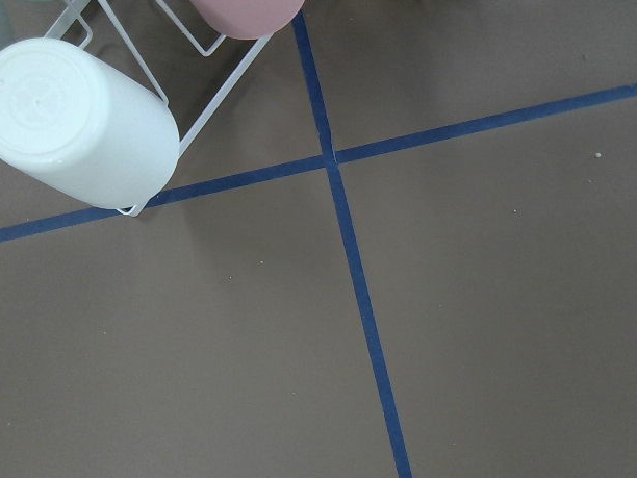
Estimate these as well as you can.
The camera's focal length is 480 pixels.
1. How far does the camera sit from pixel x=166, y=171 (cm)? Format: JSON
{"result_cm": 26.5}
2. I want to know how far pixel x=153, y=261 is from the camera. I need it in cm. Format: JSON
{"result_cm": 35.7}
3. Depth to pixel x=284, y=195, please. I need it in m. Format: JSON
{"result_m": 0.361}
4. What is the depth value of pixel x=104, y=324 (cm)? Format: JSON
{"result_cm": 35.5}
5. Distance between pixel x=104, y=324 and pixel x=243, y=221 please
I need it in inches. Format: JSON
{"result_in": 5.0}
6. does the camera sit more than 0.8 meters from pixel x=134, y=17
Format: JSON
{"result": false}
